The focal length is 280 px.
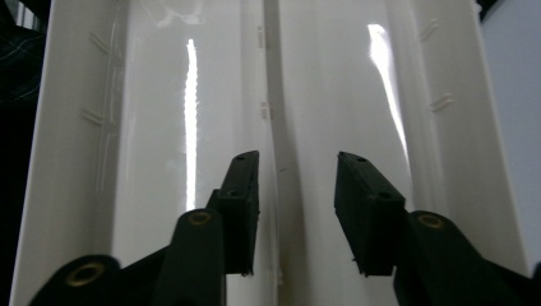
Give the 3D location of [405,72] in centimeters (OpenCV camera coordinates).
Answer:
(9.5, -5.7, 19.5)

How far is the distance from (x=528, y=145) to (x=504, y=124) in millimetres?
27

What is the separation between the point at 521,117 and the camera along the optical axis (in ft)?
0.815

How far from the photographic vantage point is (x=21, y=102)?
0.283 m

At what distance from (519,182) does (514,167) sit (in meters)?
0.013

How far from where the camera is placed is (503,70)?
257 mm

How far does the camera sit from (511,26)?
26.5 cm

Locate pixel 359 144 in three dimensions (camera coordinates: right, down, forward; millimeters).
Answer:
(61, -6, 191)

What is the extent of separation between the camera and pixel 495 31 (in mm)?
264

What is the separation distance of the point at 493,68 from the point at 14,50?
51.4 cm

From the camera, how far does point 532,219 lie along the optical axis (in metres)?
0.231

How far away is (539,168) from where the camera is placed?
240 millimetres

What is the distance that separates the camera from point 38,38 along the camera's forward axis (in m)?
0.343

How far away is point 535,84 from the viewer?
10.01 inches

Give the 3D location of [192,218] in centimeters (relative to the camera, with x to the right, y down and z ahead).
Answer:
(-2.1, 1.7, 7.3)

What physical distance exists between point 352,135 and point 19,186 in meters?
0.306
